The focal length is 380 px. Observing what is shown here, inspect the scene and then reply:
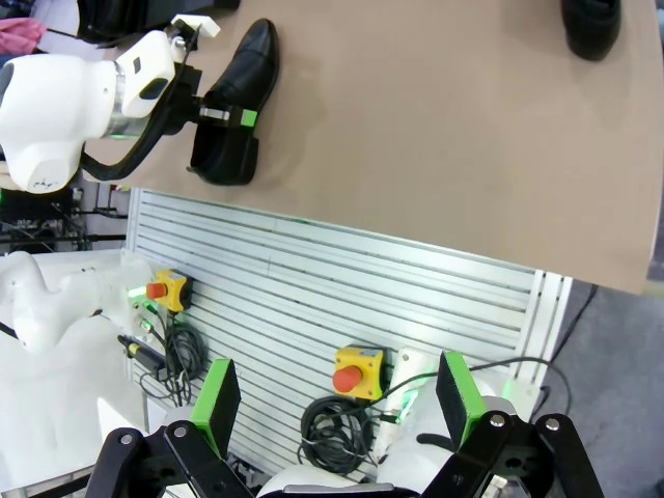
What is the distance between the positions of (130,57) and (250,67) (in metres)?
0.22

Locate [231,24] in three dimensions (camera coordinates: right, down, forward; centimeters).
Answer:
(-18.4, -41.9, 57.4)

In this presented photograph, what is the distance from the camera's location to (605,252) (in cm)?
35.0

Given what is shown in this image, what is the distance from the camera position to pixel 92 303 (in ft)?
2.45

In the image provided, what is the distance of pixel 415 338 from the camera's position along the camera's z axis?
1.979 ft

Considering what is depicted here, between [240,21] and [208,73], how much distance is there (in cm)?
11.2

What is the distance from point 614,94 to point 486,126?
17.2cm

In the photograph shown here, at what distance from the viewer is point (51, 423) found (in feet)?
3.56

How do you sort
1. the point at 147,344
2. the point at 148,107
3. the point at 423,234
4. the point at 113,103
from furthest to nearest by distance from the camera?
the point at 147,344 > the point at 423,234 > the point at 148,107 > the point at 113,103

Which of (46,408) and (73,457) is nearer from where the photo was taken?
(46,408)

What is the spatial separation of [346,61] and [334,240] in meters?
0.30

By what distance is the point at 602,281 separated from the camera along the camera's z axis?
0.35 meters

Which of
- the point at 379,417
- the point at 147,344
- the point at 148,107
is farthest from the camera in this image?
the point at 147,344

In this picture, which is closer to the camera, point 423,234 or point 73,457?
point 423,234

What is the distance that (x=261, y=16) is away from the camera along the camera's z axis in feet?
1.77

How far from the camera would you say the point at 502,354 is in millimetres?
535

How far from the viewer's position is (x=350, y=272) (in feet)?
2.14

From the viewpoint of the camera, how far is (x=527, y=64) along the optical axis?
0.37 m

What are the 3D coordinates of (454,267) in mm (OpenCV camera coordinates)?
(189, 16, 566)

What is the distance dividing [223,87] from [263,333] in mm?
483

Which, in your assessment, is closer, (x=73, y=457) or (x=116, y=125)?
(x=116, y=125)

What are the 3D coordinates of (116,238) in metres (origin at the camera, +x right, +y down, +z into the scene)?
(-0.752, -0.064, 1.158)

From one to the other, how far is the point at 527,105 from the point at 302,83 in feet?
1.03
